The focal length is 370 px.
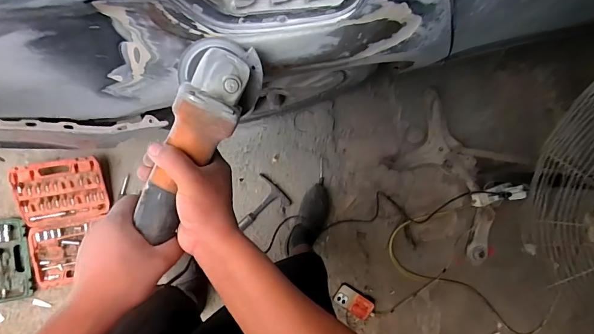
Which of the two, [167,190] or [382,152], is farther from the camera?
[382,152]

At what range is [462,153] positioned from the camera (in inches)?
54.25

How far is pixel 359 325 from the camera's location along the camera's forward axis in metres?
1.376

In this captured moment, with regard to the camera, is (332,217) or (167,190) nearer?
(167,190)

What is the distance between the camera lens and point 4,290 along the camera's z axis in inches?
43.51

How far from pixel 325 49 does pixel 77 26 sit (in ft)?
1.048

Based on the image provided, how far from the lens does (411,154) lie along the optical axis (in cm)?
140.8

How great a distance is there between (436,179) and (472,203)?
168mm

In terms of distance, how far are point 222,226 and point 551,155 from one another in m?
0.854

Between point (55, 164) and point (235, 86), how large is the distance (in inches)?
38.39

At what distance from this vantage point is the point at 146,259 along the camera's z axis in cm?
38.3

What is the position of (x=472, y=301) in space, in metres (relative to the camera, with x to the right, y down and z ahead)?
(0.680, 0.521, 1.439)

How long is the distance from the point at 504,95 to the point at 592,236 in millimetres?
722

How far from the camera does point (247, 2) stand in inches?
17.38

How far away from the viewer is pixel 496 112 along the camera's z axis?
135.9cm

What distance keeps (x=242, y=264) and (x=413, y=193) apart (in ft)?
3.775

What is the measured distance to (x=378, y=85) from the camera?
4.523ft

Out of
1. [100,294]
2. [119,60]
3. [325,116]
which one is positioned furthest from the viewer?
[325,116]

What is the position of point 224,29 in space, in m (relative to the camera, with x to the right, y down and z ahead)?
(-0.092, -0.174, 0.462)

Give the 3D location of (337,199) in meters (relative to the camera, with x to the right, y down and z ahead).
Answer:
(0.153, 0.120, 1.374)

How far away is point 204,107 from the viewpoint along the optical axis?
0.385 meters

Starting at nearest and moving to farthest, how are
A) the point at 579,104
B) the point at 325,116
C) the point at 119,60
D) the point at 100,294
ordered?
the point at 100,294, the point at 119,60, the point at 579,104, the point at 325,116

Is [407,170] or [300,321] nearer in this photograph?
[300,321]
